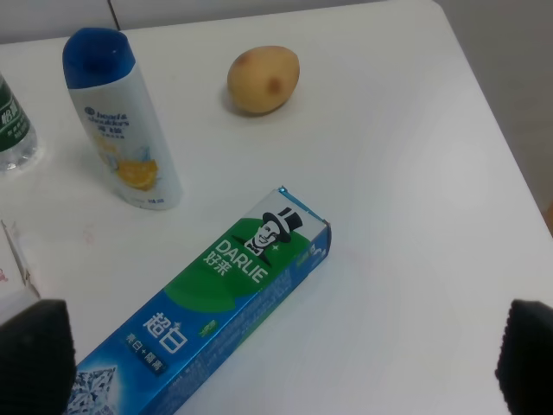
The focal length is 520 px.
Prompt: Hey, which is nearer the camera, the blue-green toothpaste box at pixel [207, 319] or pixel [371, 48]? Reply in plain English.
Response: From the camera's viewpoint, the closer of the blue-green toothpaste box at pixel [207, 319] and pixel [371, 48] is the blue-green toothpaste box at pixel [207, 319].

